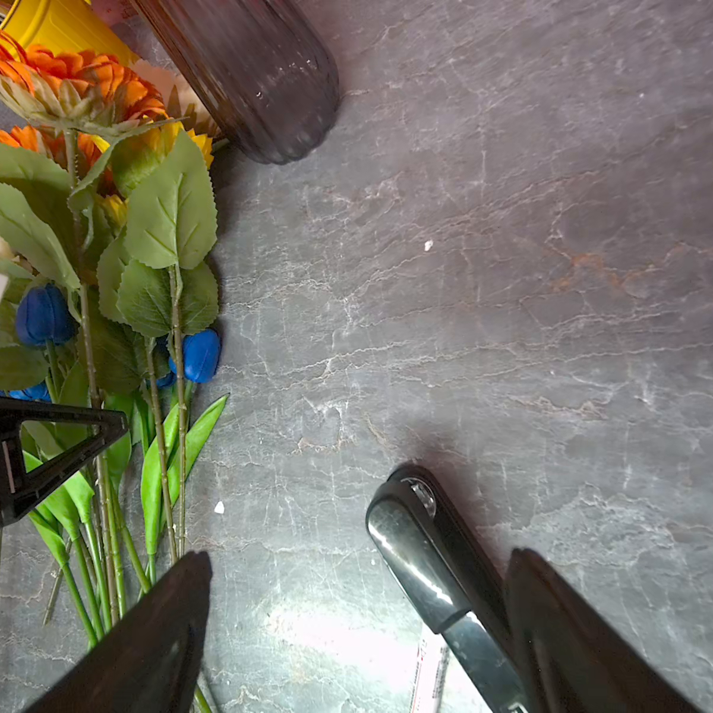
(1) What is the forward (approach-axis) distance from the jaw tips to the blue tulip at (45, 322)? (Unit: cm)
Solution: 20.2cm
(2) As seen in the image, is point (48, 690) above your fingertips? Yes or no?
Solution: no
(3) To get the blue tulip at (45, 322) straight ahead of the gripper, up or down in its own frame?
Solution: down
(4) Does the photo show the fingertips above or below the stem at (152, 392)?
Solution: below
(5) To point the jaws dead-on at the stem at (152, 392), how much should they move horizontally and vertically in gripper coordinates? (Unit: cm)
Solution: left: 16.0cm, down: 8.2cm
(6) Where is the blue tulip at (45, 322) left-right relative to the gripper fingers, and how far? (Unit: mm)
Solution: left: 224mm
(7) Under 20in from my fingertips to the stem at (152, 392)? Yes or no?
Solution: yes
